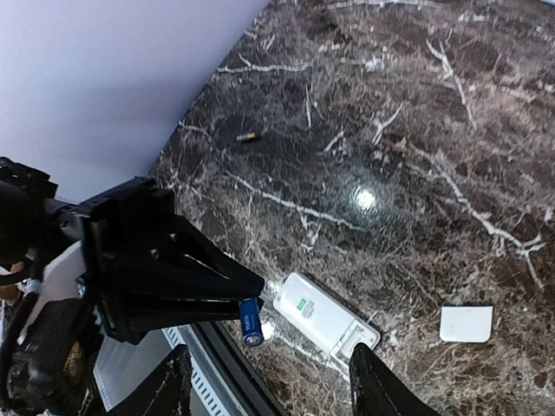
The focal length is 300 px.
1. closer one? the point at (351, 247) / the point at (412, 283)
the point at (412, 283)
2. Need depth of the point at (384, 223) from the camera.
330 mm
3. If you measured straight from the point at (384, 223) to the point at (178, 51) with a ruler, what would you get?
608 mm
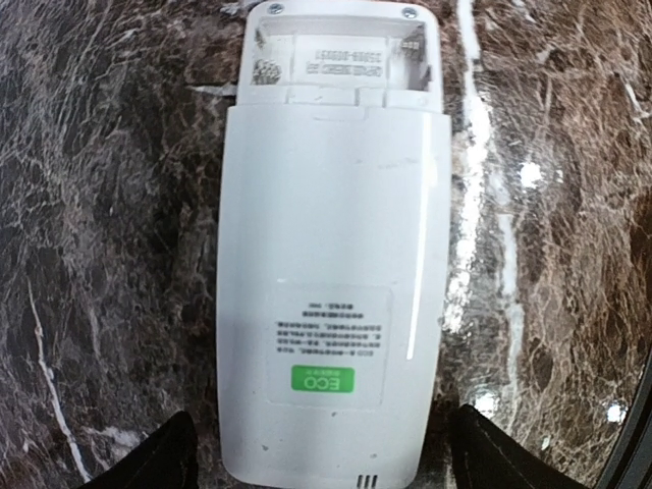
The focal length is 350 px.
4. closer one? the point at (349, 202) / the point at (163, 161)
the point at (349, 202)
5. Need depth of the point at (340, 448) from the camera.
79 mm
6. If you measured straight from the point at (349, 202) to the point at (163, 161) with a ruler, what would you get?
60 mm
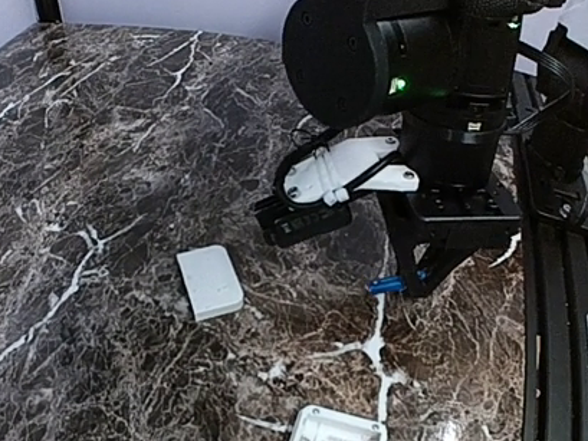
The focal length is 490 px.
7. closer one? the point at (342, 253) / the point at (444, 112)
the point at (444, 112)
8. Need depth of the point at (151, 289) from the camera.
335 mm
9. If you measured straight from the point at (347, 302) to the point at (342, 253) with a ruler, what would you get?
45 mm
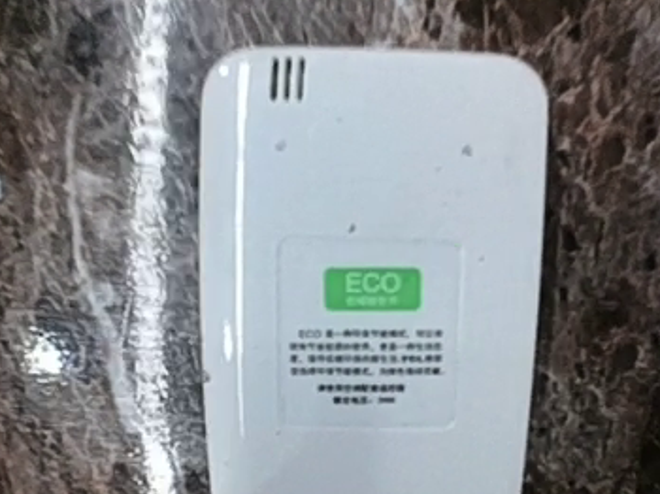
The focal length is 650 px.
10. Need depth of the point at (436, 276) from the camera.
98 mm
11. If you measured straight from the point at (436, 276) to the point at (542, 95) with a ruler, what would you get?
33 mm
